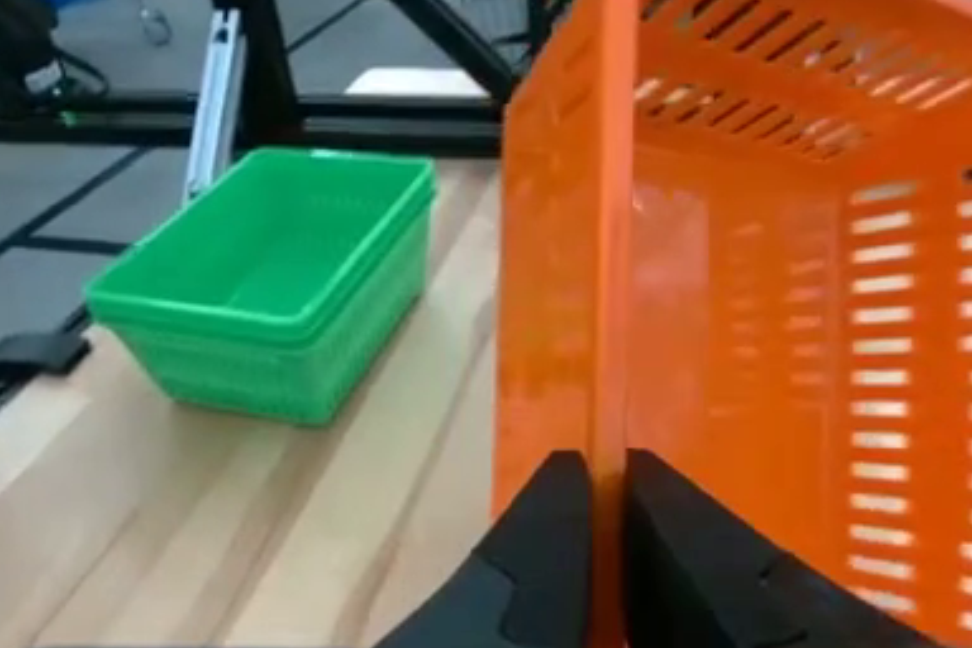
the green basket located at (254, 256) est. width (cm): 15
